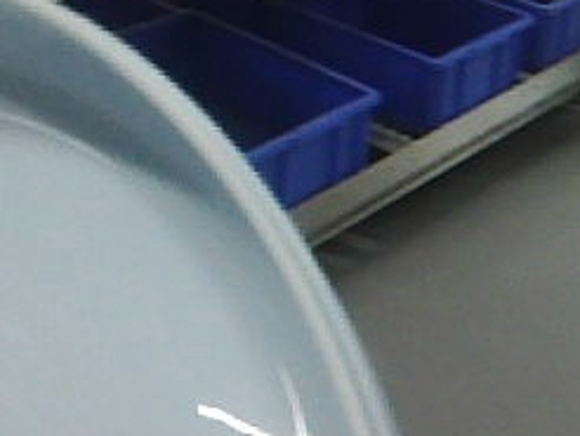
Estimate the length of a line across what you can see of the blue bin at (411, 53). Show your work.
True size ~ 58.8 cm
Opposite edges: (267, 5), (508, 85)
Size in the image = sqrt((508 - 267)**2 + (85 - 5)**2) = 254 px
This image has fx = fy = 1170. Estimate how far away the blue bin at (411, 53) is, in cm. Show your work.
Depth = focal length * true size / size in the image = 1170 * 58.8 / 254 = 270.9 cm
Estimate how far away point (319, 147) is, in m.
2.192
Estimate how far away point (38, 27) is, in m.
0.152
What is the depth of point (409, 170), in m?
2.488
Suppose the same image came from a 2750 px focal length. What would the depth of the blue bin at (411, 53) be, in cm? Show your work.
Depth = focal length * true size / size in the image = 2750 * 58.8 / 254 = 636.6 cm
